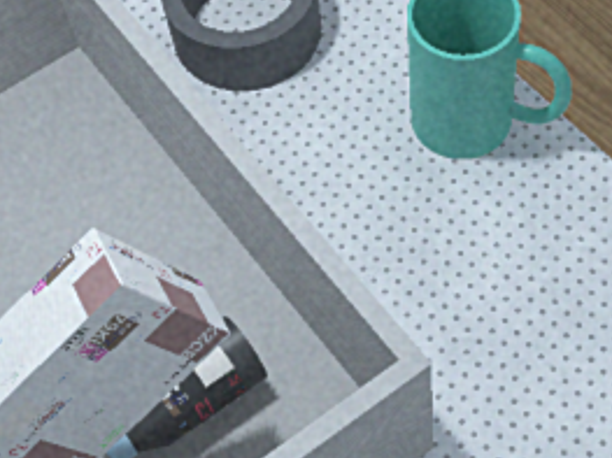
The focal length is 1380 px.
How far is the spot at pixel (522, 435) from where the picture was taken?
779 millimeters

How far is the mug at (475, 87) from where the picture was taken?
804 millimeters

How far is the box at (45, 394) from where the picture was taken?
651 millimeters

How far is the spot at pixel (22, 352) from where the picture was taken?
645 millimeters

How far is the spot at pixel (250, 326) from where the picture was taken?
825 millimeters

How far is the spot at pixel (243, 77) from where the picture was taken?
899 millimeters

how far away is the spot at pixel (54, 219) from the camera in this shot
873 millimeters

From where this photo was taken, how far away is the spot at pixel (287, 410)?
796 millimeters

